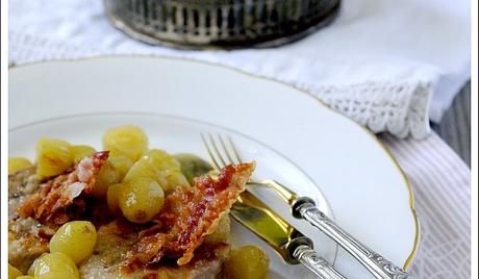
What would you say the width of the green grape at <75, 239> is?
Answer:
19 millimetres
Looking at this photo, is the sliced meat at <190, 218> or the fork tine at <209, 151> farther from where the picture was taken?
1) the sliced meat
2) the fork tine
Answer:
2
